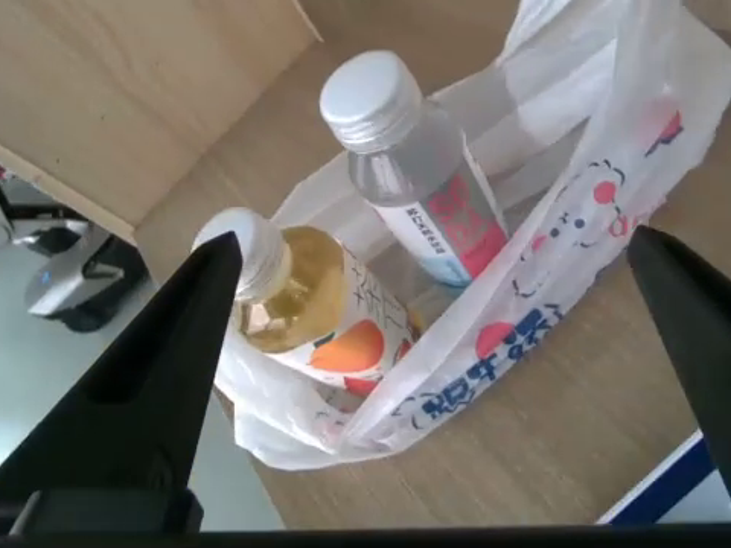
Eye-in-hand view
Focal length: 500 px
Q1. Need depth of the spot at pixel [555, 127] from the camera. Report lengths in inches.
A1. 13.9

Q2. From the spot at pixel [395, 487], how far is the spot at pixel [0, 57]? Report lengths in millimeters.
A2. 515

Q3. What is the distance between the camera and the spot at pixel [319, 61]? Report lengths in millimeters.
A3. 615

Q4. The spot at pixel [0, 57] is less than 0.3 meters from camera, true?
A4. no

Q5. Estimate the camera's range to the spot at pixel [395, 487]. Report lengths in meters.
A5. 0.320

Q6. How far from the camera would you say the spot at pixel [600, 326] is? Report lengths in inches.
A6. 12.1

